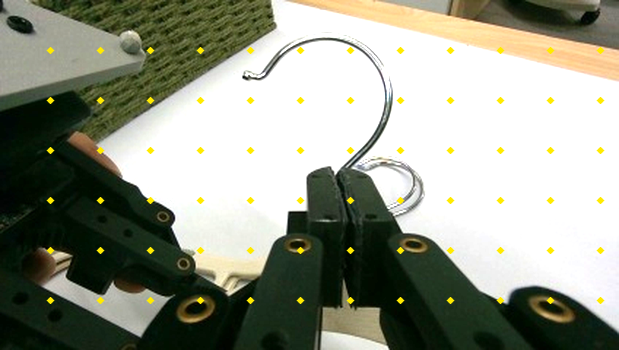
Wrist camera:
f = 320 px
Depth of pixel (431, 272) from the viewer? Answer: Around 6.0 centimeters.
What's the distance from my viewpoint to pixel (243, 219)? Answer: Around 22.9 centimeters.
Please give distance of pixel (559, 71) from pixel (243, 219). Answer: Around 31.4 centimeters.
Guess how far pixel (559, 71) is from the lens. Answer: Around 29.1 centimeters.
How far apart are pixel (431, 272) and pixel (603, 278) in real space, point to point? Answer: Around 18.8 centimeters.
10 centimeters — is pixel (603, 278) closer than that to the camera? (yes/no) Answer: No.
